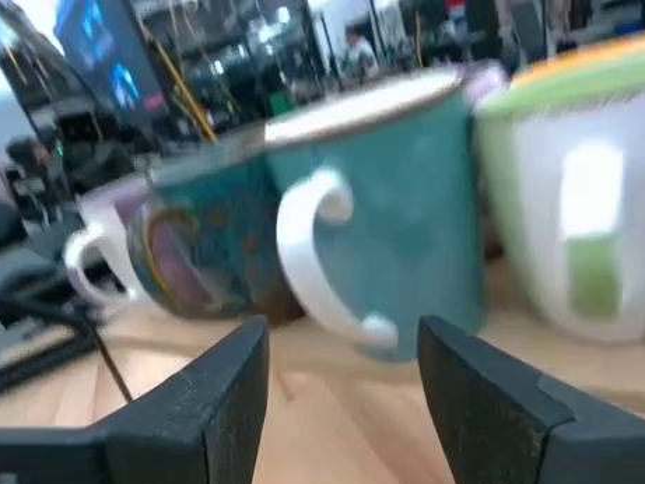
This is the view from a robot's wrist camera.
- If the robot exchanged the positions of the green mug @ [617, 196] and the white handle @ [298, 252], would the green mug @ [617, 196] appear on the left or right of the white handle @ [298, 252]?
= left
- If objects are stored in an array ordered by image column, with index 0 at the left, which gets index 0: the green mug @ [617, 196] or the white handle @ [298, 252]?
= the white handle
